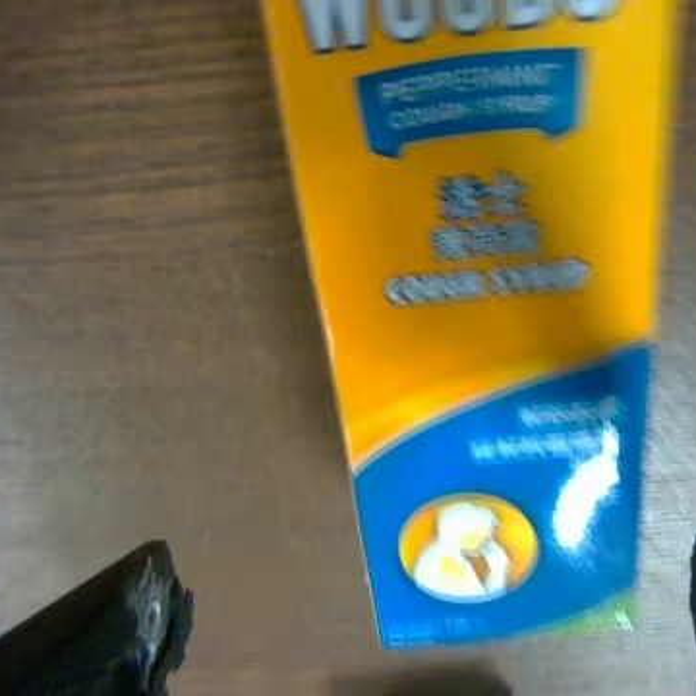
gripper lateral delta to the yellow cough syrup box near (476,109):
right: 0.010 m
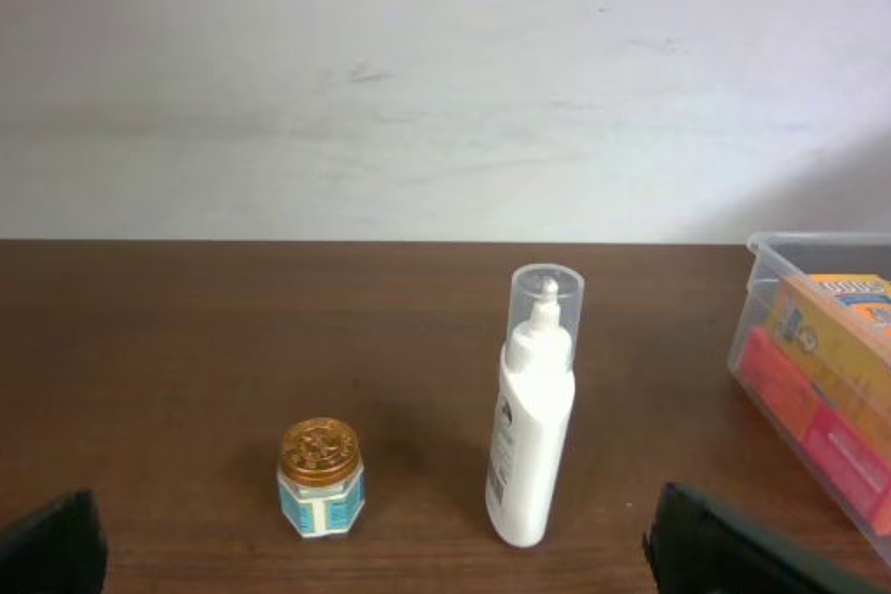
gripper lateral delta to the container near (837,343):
right: 0.254 m
